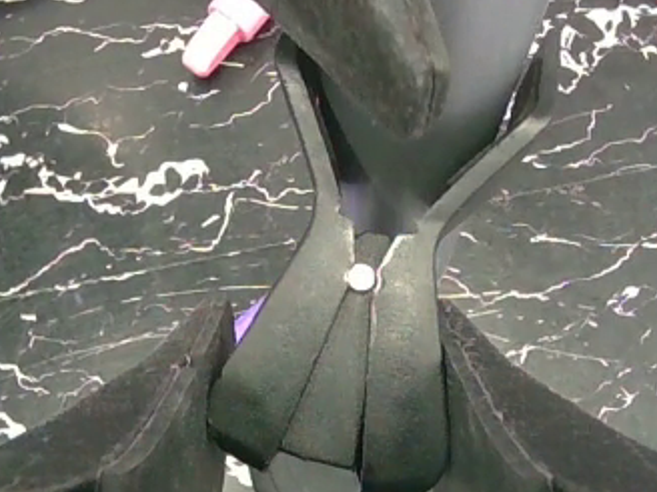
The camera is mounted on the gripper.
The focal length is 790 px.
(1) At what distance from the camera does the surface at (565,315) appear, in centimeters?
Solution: 42.5cm
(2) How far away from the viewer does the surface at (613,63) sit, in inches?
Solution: 18.5in
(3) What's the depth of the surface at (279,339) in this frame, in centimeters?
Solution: 11.4cm
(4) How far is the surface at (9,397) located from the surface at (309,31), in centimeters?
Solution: 39.6cm
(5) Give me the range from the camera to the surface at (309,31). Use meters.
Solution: 0.090m
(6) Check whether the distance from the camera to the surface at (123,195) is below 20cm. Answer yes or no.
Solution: No
